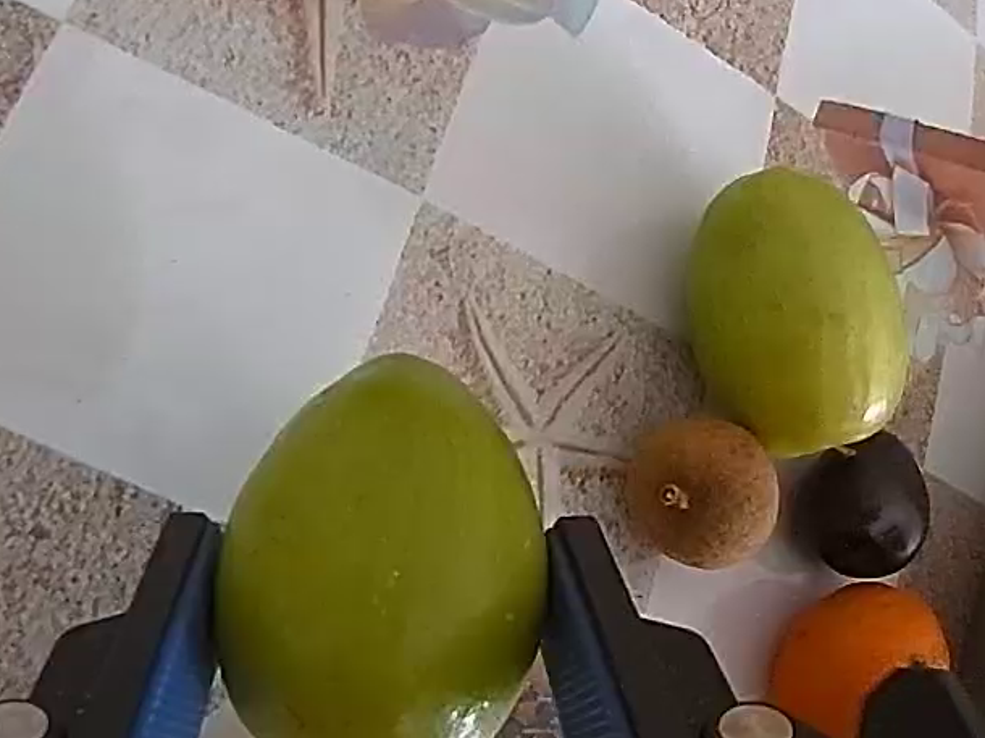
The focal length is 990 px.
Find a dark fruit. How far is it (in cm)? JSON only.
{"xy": [858, 499], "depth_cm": 16.5}
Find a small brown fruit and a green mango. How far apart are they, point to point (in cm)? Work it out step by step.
Small brown fruit: pixel (706, 493), depth ≈ 15.0 cm
Green mango: pixel (383, 566), depth ≈ 10.1 cm
Offset in the image plane ≈ 5.3 cm
Depth offset = 15.0 - 10.1 = 4.9 cm
Distance = sqrt(offset in the image plane^2 + depth offset^2) = sqrt(5.3^2 + 4.9^2) = 7.2 cm
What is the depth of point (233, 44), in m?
0.16
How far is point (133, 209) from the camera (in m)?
0.15
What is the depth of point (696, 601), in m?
0.17
